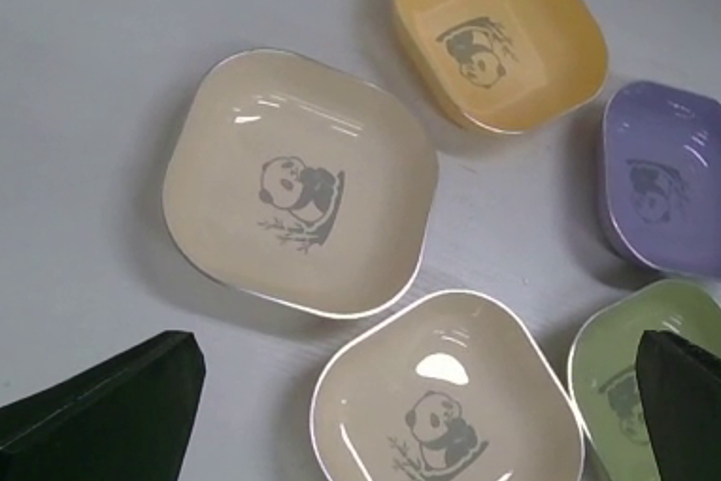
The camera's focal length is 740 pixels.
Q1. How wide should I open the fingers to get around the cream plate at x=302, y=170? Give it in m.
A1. About 0.142 m.

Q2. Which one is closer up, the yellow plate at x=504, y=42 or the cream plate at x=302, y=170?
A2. The cream plate.

